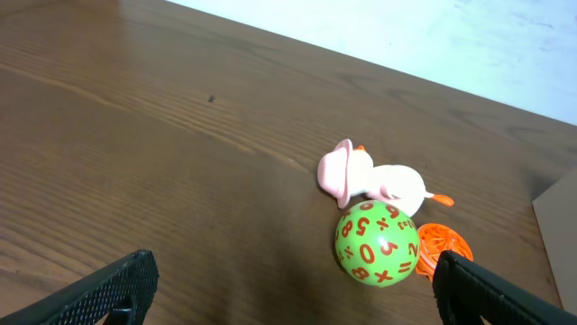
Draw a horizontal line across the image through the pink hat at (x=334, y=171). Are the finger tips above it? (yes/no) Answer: no
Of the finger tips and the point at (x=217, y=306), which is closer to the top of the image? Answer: the finger tips
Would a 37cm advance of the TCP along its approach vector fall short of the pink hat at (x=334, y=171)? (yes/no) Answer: no
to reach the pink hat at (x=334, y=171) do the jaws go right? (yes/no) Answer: yes
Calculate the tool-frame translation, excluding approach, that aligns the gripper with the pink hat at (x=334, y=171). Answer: right: 4.3cm; down: 6.0cm
